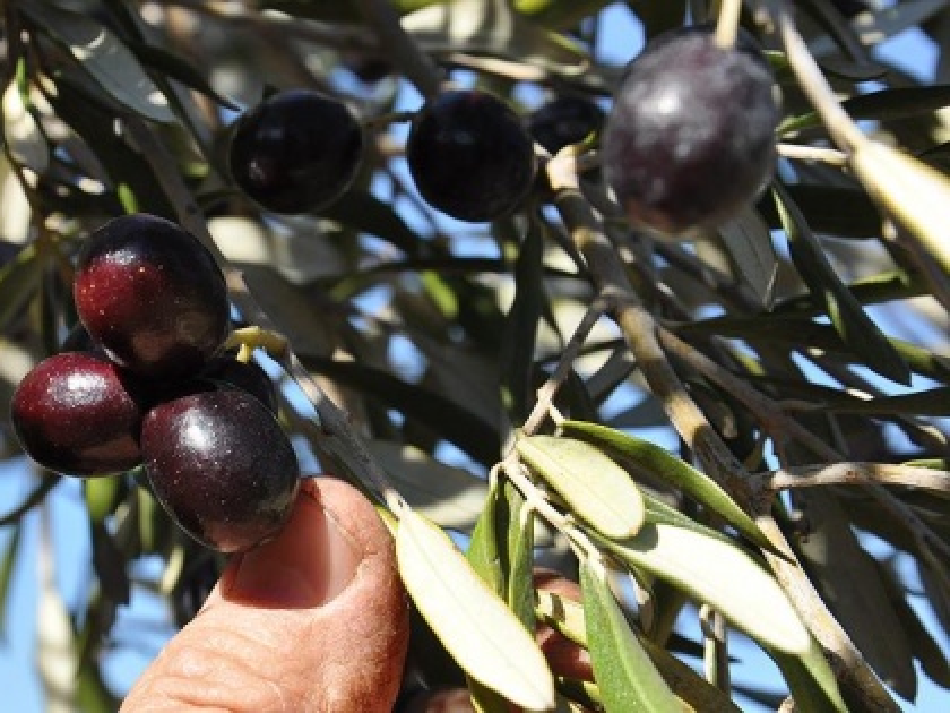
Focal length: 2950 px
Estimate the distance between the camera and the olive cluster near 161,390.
About 39.2 cm
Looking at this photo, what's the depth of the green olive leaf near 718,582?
About 34.3 cm
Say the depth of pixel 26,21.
About 49.3 cm
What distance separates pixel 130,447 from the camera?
About 39.5 cm
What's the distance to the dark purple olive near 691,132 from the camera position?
About 31.6 cm
